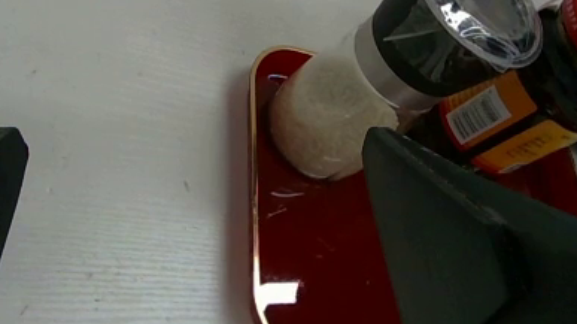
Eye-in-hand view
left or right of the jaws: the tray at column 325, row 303 Right.
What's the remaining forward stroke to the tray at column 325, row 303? ~12 millimetres.
